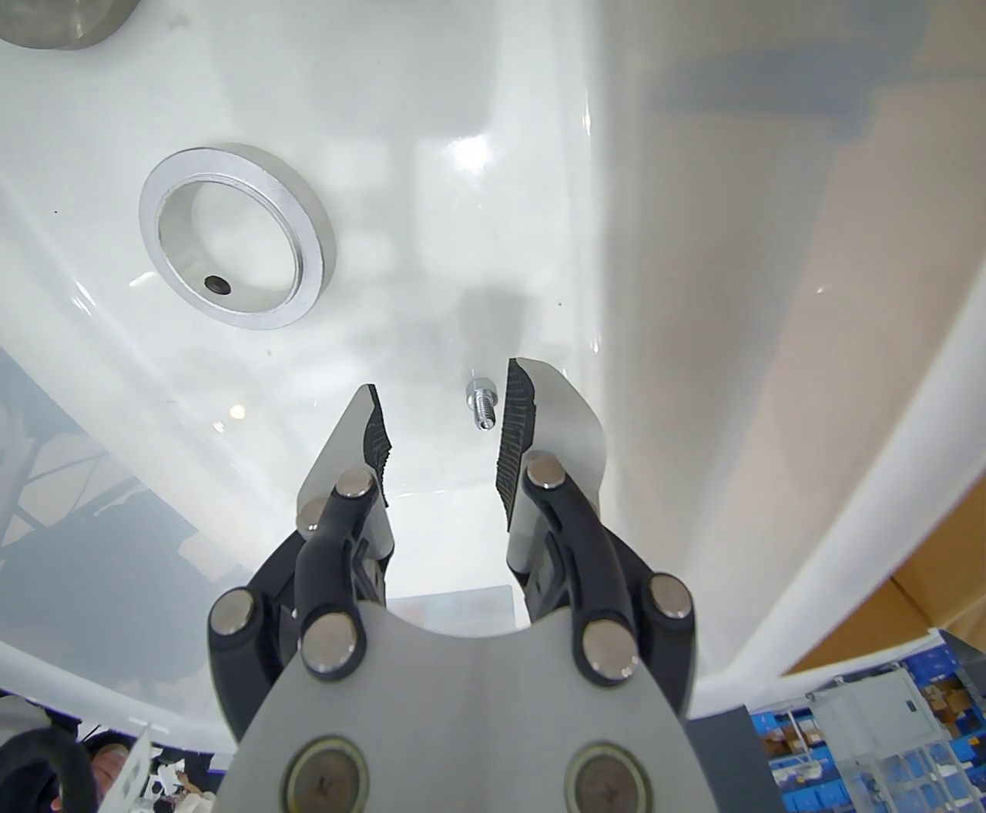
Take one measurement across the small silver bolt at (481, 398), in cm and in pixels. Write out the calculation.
Physical size ≈ 2.1 cm
Edge pixels: (481, 377), (481, 429)
Size in the image = 429 - 377 = 52 px
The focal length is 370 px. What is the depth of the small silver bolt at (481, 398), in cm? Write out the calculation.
Depth = focal length × physical size / size in the image = 370 × 2.1 / 52 = 14.9 cm
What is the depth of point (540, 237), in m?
0.113
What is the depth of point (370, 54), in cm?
8.5
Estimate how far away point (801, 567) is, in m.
0.062
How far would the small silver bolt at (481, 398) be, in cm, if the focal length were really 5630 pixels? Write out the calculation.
Depth = focal length × physical size / size in the image = 5630 × 2.1 / 52 = 227.4 cm
